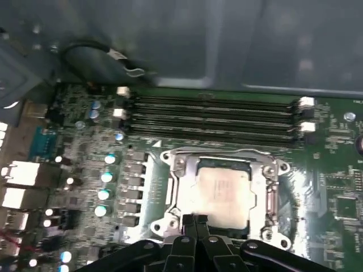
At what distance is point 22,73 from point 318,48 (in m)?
0.19

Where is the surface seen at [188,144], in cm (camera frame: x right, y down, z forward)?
(0.7, 0.5, 18.8)

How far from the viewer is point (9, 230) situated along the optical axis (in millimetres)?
169

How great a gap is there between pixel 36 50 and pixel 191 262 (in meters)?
0.16

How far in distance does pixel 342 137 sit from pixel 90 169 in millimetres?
208

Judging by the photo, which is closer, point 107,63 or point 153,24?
point 153,24

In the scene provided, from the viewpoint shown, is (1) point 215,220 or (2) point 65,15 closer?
(2) point 65,15

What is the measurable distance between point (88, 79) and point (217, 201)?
0.498 feet

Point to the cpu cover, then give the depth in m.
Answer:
[185, 182], 0.175 m

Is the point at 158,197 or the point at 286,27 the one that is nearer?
the point at 286,27

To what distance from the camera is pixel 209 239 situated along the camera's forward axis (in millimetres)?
117

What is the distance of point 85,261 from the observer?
0.559 ft

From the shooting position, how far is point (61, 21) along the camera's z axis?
0.14 metres

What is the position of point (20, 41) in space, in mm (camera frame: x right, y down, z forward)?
(-100, -61, 140)

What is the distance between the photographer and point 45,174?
17.5 cm

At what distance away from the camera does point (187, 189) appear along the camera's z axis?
0.17 metres

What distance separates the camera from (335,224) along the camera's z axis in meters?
0.16

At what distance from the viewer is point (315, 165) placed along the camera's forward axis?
6.88 inches
